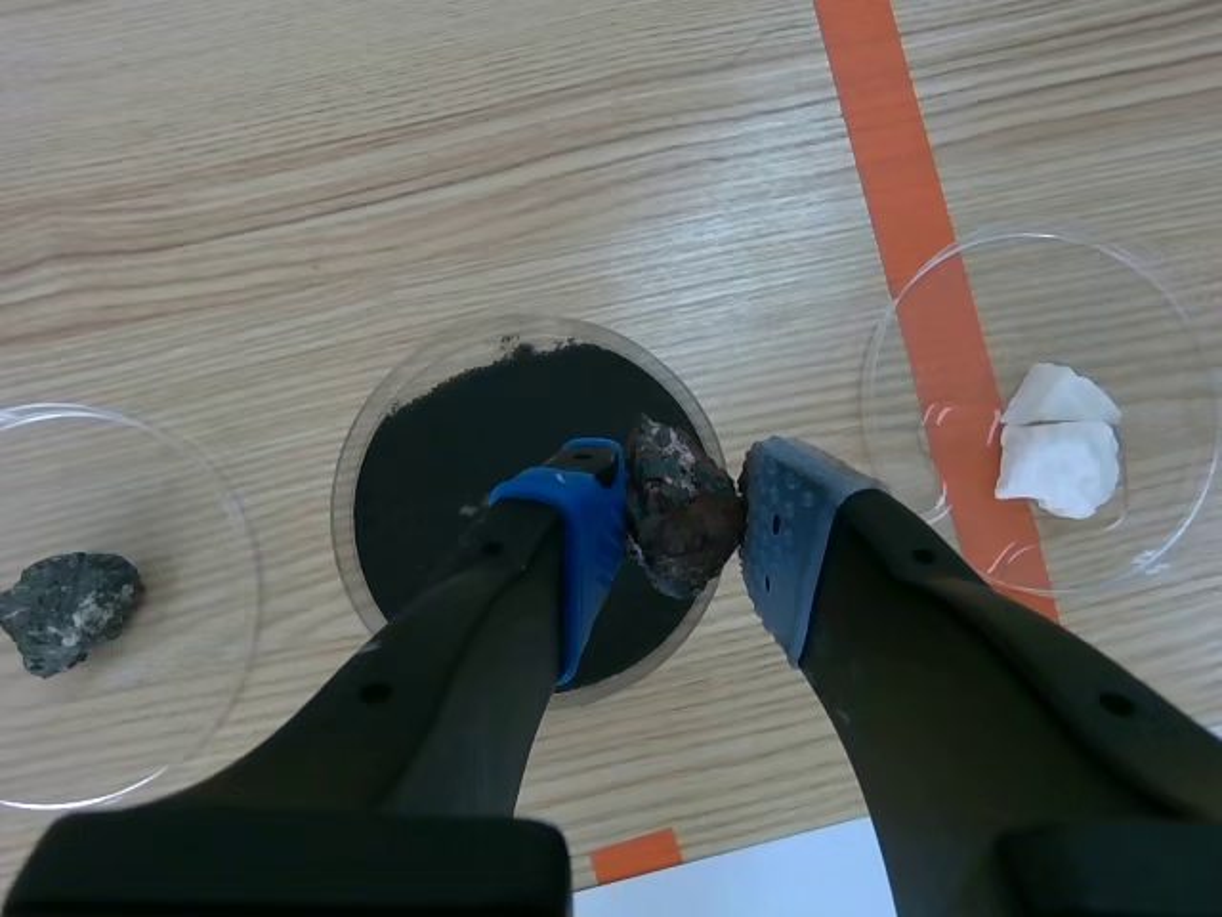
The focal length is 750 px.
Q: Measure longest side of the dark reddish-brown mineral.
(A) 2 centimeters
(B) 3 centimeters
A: (B)
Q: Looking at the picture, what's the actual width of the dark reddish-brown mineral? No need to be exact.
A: 2 centimeters
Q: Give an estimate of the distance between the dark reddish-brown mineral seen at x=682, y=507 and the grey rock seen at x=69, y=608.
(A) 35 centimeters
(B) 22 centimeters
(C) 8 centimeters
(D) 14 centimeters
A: (D)
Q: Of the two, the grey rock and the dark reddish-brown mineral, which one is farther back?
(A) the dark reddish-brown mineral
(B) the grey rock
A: (B)
